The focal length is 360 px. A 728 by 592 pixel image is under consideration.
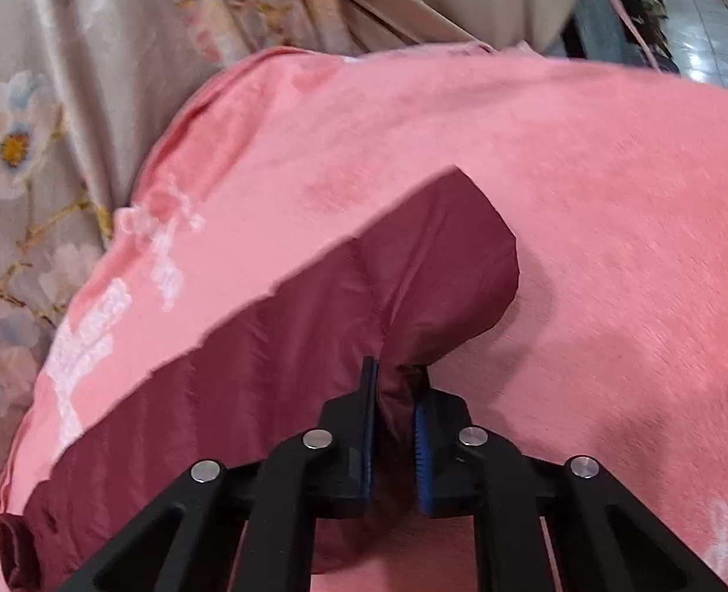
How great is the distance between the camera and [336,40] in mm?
432

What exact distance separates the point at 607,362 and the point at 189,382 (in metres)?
0.216

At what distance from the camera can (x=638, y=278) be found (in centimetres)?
11.0

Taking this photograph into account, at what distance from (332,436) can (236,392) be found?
112 millimetres

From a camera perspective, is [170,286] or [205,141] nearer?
[170,286]

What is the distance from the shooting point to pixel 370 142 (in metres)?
0.250

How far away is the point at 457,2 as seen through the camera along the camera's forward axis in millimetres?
397

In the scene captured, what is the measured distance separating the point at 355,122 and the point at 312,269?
0.156m

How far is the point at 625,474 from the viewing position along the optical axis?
8.2 cm

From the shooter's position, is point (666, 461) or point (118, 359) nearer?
point (666, 461)

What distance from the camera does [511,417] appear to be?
0.114 metres

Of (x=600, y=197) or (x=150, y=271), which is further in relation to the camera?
(x=150, y=271)

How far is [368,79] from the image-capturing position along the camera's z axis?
31.3 centimetres

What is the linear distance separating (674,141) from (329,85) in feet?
1.129

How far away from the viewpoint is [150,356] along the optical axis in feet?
0.840

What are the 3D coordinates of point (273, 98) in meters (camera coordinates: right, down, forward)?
(-0.115, -0.238, 0.386)

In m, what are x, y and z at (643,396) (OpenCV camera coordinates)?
(0.092, 0.035, 0.091)

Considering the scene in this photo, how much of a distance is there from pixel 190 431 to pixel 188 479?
13.0 cm

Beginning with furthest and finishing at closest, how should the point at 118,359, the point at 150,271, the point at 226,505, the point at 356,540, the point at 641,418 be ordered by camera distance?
the point at 150,271, the point at 118,359, the point at 356,540, the point at 641,418, the point at 226,505

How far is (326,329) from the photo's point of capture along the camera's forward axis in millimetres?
163

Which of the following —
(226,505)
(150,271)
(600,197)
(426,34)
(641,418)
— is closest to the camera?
(226,505)

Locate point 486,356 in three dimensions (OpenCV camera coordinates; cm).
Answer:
(4.6, 2.3, 13.0)

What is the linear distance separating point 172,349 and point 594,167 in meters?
0.294
